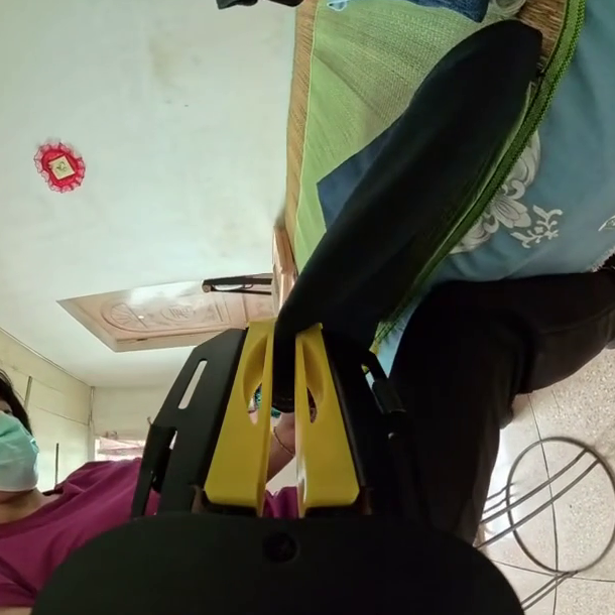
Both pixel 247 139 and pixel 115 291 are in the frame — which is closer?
pixel 247 139

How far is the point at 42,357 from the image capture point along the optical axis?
2.530 m

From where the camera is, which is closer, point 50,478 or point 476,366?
point 476,366

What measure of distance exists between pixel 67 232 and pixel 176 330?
176.0cm

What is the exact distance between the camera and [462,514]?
0.257 m

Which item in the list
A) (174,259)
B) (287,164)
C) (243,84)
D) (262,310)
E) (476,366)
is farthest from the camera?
(262,310)

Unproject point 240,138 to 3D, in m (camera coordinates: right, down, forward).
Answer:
(-0.306, -0.818, 1.213)

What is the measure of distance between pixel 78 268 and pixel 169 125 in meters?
1.320

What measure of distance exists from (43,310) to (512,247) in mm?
3071

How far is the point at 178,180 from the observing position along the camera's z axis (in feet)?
4.391

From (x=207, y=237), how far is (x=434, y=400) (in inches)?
68.80

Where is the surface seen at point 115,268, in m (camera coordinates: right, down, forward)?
(-1.394, -0.311, 1.768)

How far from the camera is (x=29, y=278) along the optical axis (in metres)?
1.525

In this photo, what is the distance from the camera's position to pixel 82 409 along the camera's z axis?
326.8 centimetres

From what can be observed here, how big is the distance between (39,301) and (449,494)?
9.603ft

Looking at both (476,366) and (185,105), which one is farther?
(185,105)

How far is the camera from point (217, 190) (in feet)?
4.761

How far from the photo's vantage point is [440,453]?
0.277m

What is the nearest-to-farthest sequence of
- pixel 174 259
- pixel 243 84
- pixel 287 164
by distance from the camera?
pixel 243 84
pixel 287 164
pixel 174 259

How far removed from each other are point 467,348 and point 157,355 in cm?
348.9

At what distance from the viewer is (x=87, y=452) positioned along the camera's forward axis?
3.202 meters

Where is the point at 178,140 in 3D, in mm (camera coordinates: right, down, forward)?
(-592, -810, 1140)

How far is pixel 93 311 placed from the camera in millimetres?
2242
